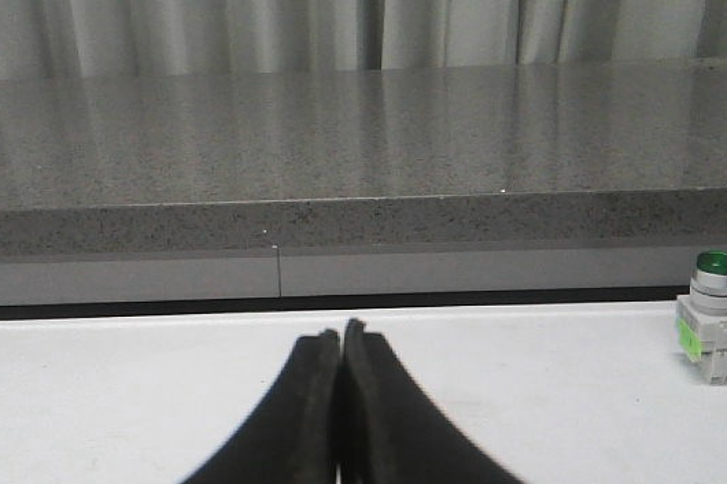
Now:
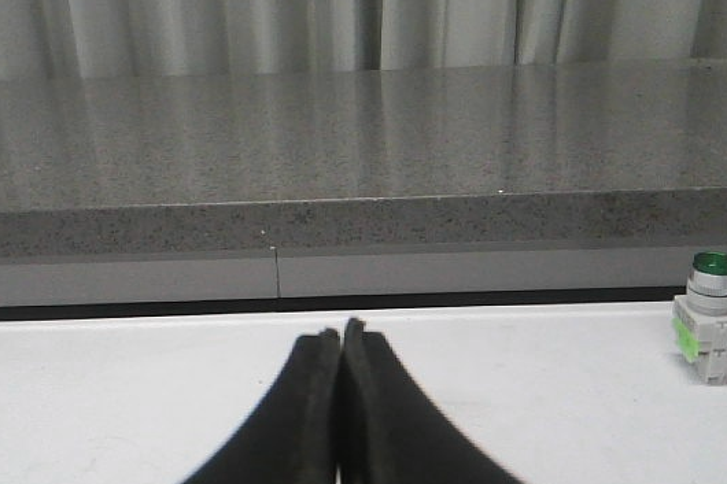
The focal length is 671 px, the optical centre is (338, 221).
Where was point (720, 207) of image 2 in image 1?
[723, 207]
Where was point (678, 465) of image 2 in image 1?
[681, 465]
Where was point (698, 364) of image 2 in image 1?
[701, 363]
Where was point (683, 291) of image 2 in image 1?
[686, 290]
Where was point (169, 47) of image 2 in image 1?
[170, 46]
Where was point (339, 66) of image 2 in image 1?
[341, 65]
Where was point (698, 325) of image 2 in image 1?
[701, 325]
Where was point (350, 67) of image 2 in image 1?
[352, 67]
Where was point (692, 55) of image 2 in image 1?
[695, 55]
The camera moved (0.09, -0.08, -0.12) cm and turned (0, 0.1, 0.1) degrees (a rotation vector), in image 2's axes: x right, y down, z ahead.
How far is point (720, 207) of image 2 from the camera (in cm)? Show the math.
Same point in image 1: (723, 207)
Lens distortion: small
Without the rotation = (723, 207) rotated by (0, -0.1, -0.1) degrees = (721, 206)
Disparity in x = 721 - 720 = 1 px, too small to triangulate
Estimated depth: about 50.1 cm
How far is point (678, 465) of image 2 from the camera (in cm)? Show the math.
Same point in image 1: (681, 465)
Lens distortion: small
Without the rotation = (681, 465) rotated by (0, -0.1, -0.1) degrees = (680, 464)
Disparity in x = 680 - 678 = 2 px, too small to triangulate
Estimated depth: about 36.8 cm
